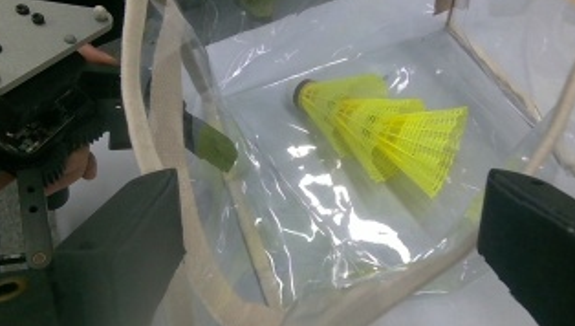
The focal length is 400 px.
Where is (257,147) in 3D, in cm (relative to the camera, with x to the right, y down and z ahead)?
(-2.5, -1.3, 33.0)

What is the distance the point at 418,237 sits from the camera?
0.275 m

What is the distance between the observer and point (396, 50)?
0.368 m

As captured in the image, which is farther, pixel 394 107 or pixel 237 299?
pixel 394 107

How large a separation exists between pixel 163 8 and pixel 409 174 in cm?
18.3

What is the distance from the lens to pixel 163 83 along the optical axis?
199mm

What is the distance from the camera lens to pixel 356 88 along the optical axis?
0.293 m

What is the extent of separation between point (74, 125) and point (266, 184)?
5.63 inches

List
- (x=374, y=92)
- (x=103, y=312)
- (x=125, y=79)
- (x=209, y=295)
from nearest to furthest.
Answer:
(x=103, y=312) → (x=125, y=79) → (x=209, y=295) → (x=374, y=92)

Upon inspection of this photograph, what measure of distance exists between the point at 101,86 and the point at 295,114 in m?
0.165

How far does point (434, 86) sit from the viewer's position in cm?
34.0

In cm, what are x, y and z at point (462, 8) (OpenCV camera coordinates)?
(15.6, -13.8, 35.1)

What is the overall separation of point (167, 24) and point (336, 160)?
166mm

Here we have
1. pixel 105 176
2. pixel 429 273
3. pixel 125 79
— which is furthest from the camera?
pixel 105 176

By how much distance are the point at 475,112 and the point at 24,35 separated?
0.305 m

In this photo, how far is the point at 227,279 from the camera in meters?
0.278

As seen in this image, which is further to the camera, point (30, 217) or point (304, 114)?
point (304, 114)

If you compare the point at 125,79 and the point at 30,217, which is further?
the point at 30,217

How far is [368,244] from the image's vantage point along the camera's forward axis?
27.6 centimetres

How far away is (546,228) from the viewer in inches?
2.92

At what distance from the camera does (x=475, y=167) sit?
296 millimetres

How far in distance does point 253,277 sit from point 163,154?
4.74 inches

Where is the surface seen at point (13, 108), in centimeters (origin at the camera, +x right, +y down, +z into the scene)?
(-11.5, -2.3, 16.8)
